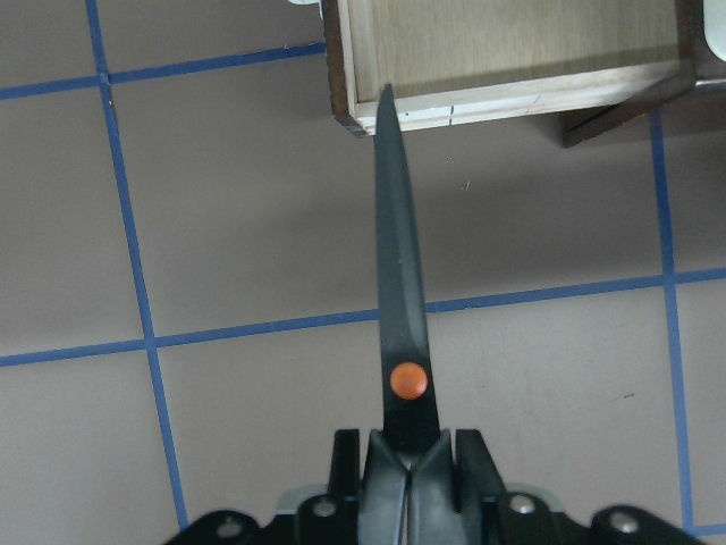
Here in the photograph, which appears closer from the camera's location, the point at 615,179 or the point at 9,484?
the point at 615,179

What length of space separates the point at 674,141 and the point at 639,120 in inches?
1.40

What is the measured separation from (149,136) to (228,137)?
73 mm

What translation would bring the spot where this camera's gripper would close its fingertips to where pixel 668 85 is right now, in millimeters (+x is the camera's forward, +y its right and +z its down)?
(114, 146, -156)

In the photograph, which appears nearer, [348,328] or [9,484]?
[348,328]

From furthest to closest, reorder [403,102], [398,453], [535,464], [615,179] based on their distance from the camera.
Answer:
[535,464] → [615,179] → [403,102] → [398,453]

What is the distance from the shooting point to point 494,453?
49.2 centimetres

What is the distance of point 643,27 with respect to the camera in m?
0.33

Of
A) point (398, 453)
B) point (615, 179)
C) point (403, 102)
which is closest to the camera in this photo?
point (398, 453)

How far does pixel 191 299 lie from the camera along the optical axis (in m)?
0.49

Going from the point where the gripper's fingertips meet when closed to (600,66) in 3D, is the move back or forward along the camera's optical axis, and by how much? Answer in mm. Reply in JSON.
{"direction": "forward", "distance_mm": 174}

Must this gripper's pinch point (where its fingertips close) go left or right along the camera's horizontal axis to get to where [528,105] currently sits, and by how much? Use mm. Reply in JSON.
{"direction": "right", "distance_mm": 89}

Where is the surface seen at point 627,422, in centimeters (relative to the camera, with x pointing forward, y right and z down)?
(48.3, 24.0, 14.0)

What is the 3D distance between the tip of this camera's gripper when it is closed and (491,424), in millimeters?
355

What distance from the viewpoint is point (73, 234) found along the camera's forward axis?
0.49m

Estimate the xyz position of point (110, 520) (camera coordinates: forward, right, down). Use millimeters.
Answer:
(518, -255, 247)

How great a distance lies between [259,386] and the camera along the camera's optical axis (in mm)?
497

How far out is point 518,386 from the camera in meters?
0.48

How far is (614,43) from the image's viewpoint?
13.04 inches

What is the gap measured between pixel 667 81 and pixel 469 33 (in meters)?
0.13

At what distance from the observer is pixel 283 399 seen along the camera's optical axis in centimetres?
49.7

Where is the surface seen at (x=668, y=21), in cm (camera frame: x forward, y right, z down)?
(32.5, 18.7, -15.6)

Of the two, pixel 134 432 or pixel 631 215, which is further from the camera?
pixel 134 432

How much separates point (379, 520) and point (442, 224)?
0.36m

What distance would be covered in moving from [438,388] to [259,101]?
308mm

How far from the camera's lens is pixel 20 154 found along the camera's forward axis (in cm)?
48.5

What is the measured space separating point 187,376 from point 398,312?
0.40 meters
